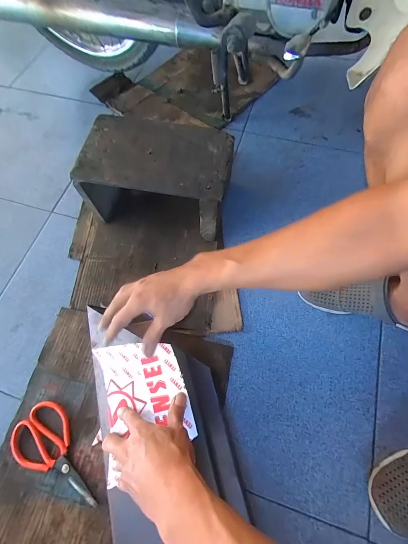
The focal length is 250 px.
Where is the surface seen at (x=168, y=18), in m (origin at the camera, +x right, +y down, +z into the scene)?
(-0.078, -0.567, 0.569)

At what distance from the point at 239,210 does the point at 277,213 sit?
3.71 inches

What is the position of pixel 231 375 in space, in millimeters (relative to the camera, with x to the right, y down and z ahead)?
(54, 198, 489)

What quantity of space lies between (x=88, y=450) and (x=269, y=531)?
323mm

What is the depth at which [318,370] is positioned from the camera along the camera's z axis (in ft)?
1.596

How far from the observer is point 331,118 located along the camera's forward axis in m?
0.703

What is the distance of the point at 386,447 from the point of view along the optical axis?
0.440 meters

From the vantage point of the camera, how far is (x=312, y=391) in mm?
474

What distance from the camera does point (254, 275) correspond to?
0.998 ft

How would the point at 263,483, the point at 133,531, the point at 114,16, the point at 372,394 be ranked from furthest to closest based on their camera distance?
1. the point at 114,16
2. the point at 372,394
3. the point at 263,483
4. the point at 133,531

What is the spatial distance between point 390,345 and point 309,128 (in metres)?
0.596

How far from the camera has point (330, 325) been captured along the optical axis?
20.37 inches

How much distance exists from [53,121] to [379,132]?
0.911 metres

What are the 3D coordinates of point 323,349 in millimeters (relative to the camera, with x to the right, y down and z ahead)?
(235, 151, 500)

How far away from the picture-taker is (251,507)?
1.344 feet

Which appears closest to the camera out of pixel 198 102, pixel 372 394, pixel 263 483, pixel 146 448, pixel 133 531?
pixel 146 448

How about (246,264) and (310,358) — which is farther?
(310,358)

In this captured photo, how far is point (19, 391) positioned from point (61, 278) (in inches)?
9.32

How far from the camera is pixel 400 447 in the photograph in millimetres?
438

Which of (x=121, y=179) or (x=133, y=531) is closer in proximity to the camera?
(x=133, y=531)

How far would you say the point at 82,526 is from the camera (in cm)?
40.9

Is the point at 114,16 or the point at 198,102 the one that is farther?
the point at 198,102

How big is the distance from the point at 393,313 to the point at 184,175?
1.503 feet
